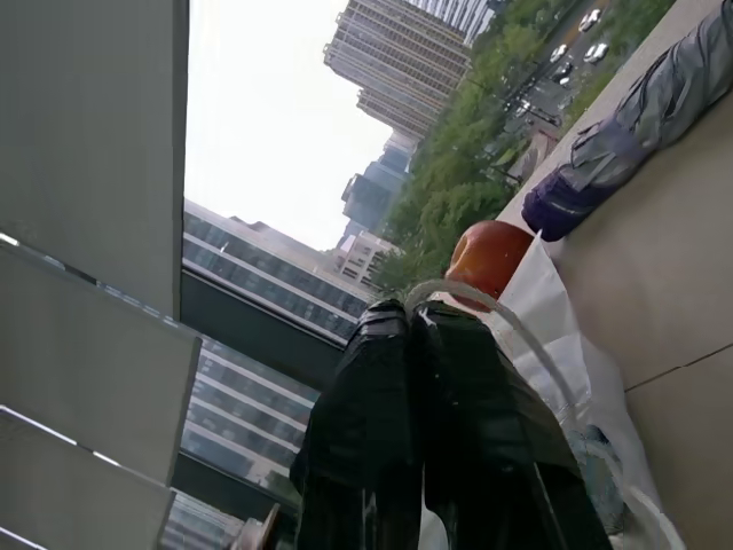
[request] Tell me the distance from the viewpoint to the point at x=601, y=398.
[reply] It's about 195 mm away.
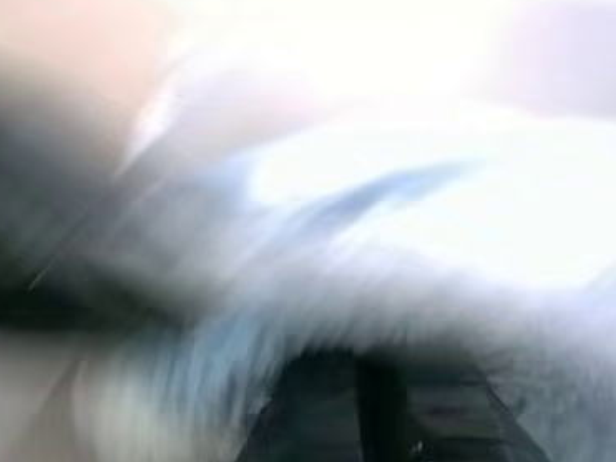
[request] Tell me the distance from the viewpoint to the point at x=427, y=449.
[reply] It's about 59 mm away.
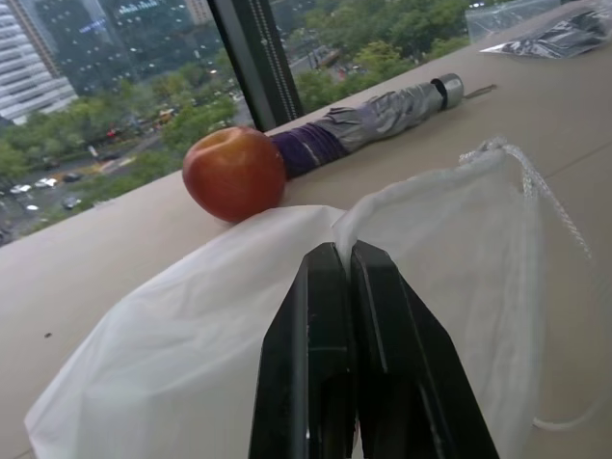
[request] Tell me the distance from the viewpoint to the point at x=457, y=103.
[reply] It's about 406 mm away.
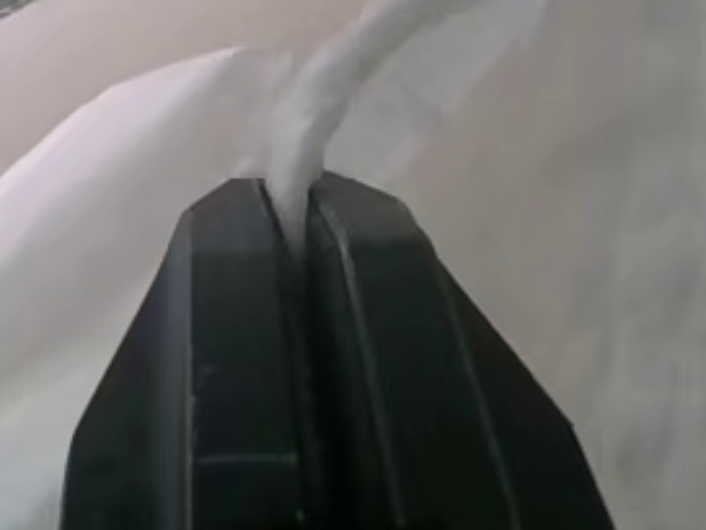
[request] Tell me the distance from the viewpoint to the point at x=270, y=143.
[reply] It's about 100 mm away.
